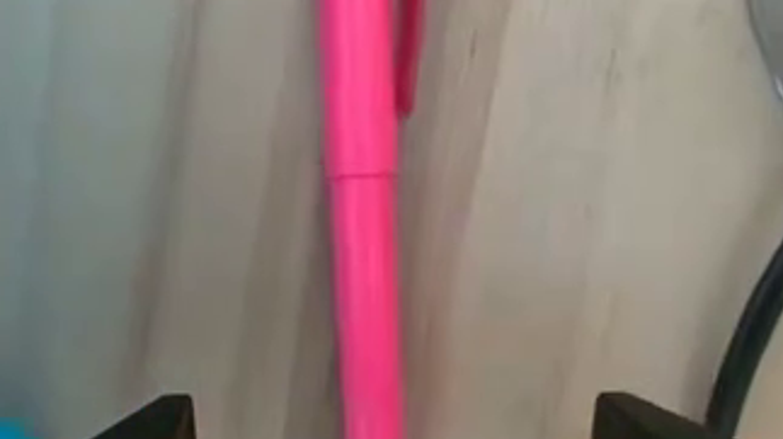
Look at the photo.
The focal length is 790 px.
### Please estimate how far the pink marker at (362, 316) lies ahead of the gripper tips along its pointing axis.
0.020 metres

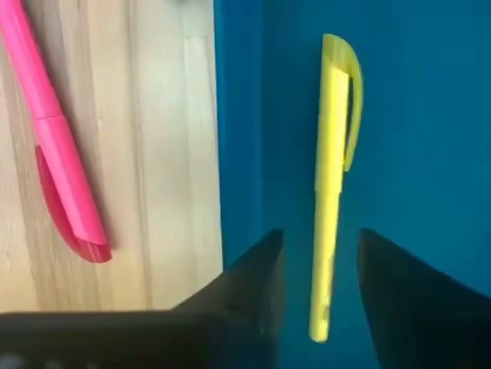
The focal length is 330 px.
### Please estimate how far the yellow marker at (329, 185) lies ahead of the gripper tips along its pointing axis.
0.038 metres

